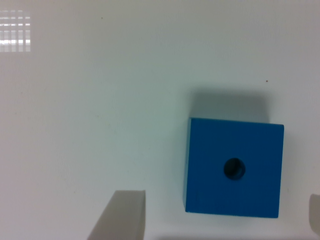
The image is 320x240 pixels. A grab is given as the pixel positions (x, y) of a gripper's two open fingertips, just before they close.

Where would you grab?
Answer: [[173, 160], [283, 167]]

